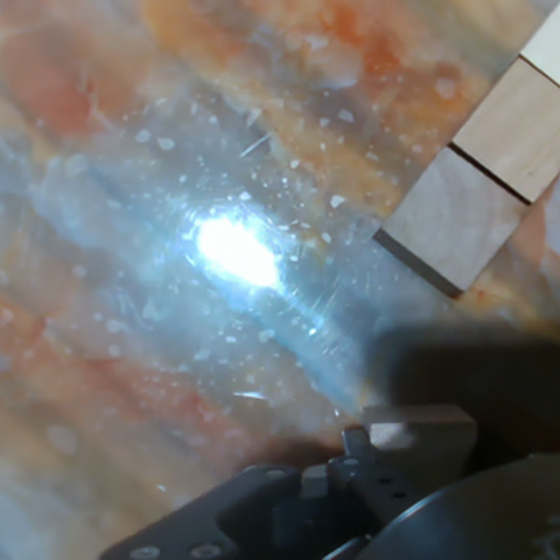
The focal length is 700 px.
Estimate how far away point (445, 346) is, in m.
0.226
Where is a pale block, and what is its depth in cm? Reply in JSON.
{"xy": [448, 227], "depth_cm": 19.6}
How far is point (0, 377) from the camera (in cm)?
22.7
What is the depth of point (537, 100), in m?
0.197
